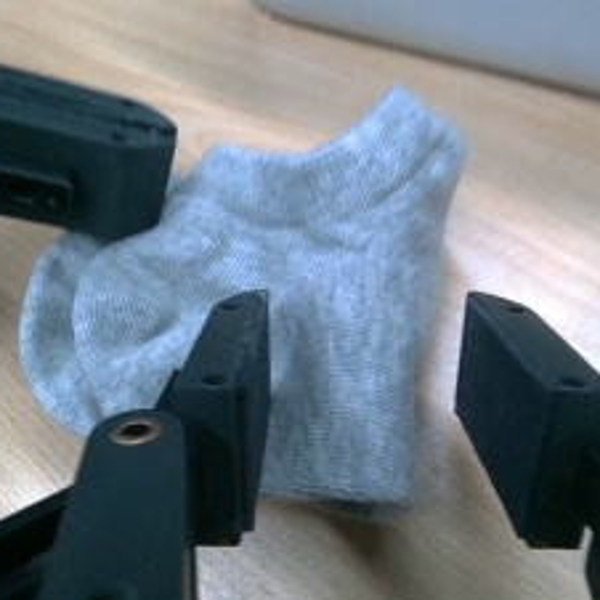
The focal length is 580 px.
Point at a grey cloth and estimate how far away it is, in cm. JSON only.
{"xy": [311, 226], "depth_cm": 10.2}
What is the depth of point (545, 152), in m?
0.15
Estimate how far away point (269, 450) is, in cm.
9.6
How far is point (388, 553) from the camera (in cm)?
10.7
